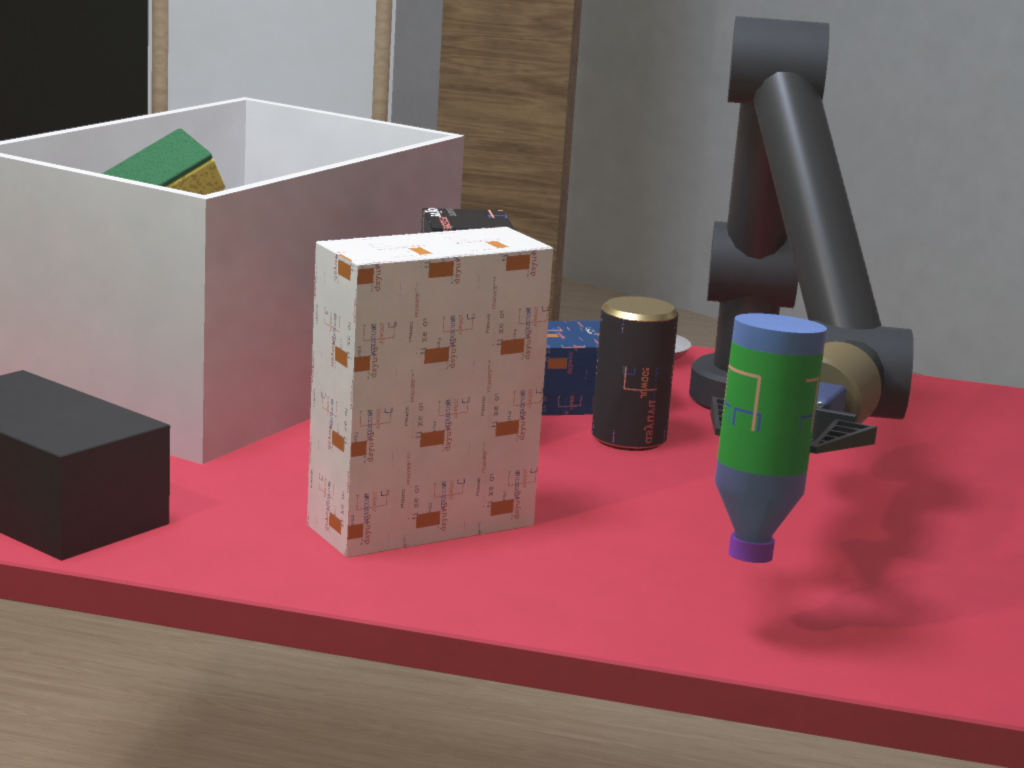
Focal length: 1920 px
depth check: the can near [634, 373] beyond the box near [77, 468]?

yep

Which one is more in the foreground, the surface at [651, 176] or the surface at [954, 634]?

Pretty sure it's the surface at [954, 634].

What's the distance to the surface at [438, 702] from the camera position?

Roughly 8.5 feet.

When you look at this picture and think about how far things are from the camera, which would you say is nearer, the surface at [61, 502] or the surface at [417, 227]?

The surface at [61, 502] is nearer.

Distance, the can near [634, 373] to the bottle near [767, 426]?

It's about 1.3 feet.

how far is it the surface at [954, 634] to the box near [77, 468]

Around 2.0 feet, point to point.

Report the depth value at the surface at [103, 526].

Roughly 4.5 feet.

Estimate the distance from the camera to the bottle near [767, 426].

Estimated at 4.1 feet.

